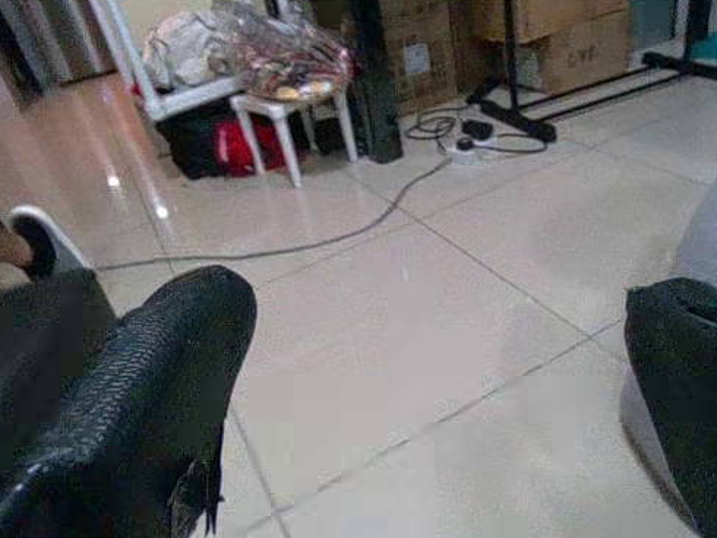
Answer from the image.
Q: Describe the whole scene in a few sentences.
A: A shiny tiled floor has a long grey cable running across it to a power strip and some coiled black cords. At the back are a small white stool with a plastic-wrapped bundle on it, a red and black bag on the floor, and cardboard boxes behind black metal legs. Two dark gripper parts reach in from the lower left and the right edge.
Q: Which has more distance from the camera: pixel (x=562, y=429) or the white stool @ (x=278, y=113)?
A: the white stool @ (x=278, y=113)
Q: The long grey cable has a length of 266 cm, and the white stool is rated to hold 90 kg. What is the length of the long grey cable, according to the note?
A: 266 cm
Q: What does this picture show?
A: It shows a tiled indoor floor with a cable running across it, a white stool and cardboard boxes at the back, and dark gripper parts in the foreground.
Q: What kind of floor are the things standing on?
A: They are on a glossy, light-coloured tiled floor.
